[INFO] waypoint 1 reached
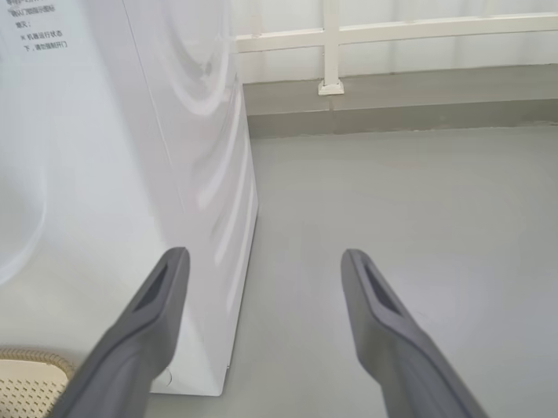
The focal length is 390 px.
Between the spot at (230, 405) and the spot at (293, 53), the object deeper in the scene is the spot at (293, 53).
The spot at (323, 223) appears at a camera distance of 77.0 cm.
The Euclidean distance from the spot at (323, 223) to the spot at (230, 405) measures 39.6 cm.
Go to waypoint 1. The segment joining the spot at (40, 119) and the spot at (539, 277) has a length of 69.2 cm.
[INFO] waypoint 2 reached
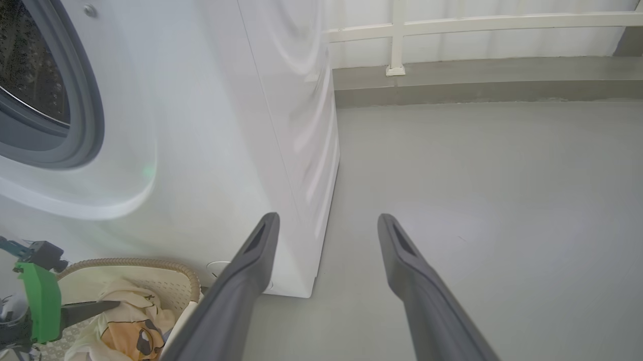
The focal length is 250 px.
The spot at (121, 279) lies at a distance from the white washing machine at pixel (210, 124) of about 39.6 cm.
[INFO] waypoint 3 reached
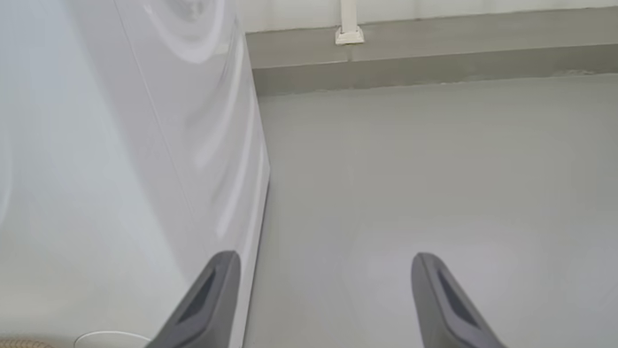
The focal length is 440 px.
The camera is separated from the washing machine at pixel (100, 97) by 27.2 cm.
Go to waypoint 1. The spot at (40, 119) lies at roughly 25.5 cm from the camera.
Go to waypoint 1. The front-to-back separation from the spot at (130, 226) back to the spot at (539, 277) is 30.8 cm.
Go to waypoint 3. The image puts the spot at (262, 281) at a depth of 62.0 cm.
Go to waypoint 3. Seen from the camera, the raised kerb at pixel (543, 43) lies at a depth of 101.2 cm.
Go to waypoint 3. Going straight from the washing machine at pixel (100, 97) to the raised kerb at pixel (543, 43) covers 101.8 cm.
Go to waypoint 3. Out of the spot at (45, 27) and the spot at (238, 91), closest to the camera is the spot at (45, 27).
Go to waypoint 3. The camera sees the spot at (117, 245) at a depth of 34.6 cm.
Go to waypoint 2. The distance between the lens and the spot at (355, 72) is 104.1 cm.
